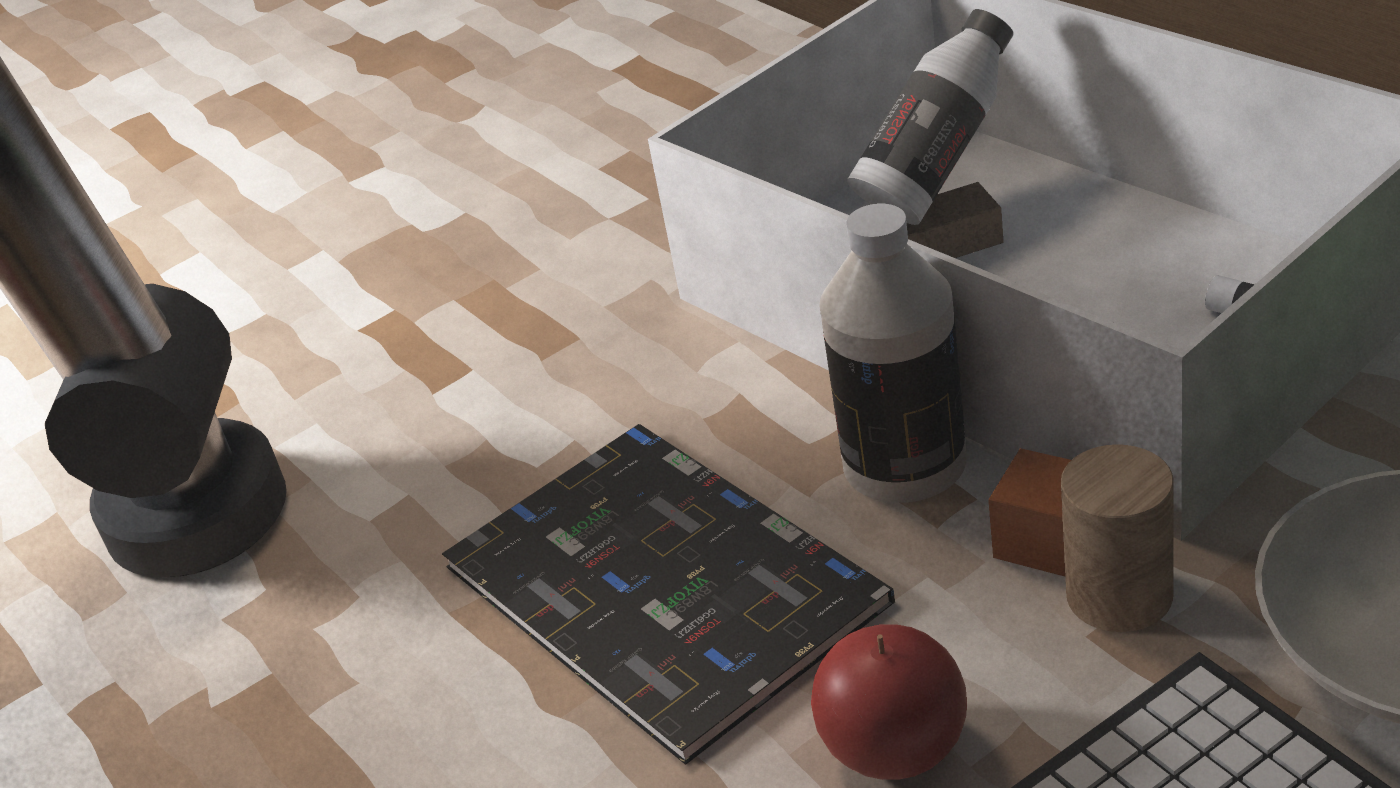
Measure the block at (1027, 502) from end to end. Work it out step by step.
Actual size ≈ 5.9 cm
Edges: (1025, 565), (1030, 451)
Size in the image = √((1030 − 1025)² + (565 − 451)²) = 114 px
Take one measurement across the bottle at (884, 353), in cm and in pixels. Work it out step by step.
Actual size ≈ 6.7 cm
Edges: (828, 361), (956, 344)
Size in the image = √((956 − 828)² + (361 − 344)²) = 129 px
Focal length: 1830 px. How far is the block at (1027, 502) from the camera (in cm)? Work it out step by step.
Depth = focal length × actual size ÷ size in the image = 1830 × 5.9 ÷ 114 = 94.7 cm
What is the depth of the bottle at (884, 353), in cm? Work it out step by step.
Depth = focal length × actual size ÷ size in the image = 1830 × 6.7 ÷ 129 = 95.0 cm
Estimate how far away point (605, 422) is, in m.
1.091
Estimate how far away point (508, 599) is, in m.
0.969
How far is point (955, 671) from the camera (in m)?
0.829
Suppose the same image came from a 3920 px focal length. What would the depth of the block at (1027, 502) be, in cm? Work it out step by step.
Depth = focal length × actual size ÷ size in the image = 3920 × 5.9 ÷ 114 = 202.9 cm
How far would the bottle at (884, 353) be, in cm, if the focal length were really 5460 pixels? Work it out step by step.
Depth = focal length × actual size ÷ size in the image = 5460 × 6.7 ÷ 129 = 283.6 cm
